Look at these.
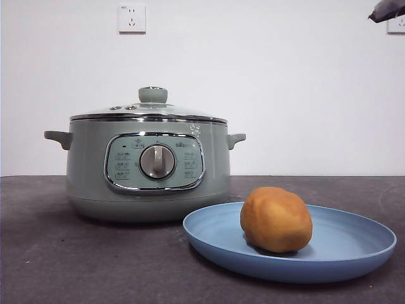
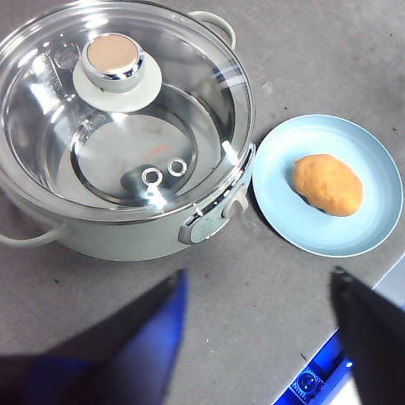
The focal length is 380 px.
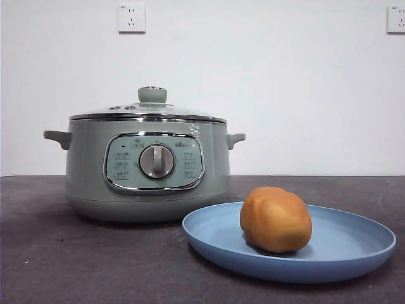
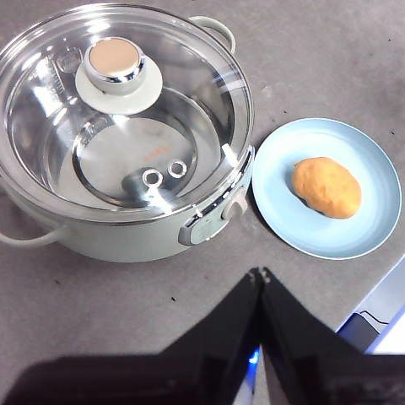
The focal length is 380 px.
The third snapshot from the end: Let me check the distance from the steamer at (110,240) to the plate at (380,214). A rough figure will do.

That's roughly 33 centimetres.

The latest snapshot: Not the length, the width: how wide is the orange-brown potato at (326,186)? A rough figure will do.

Probably around 6 centimetres.

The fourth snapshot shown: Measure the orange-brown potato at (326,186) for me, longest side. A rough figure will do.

I'd put the orange-brown potato at (326,186) at 9 centimetres.

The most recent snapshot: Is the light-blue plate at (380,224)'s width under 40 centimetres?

yes

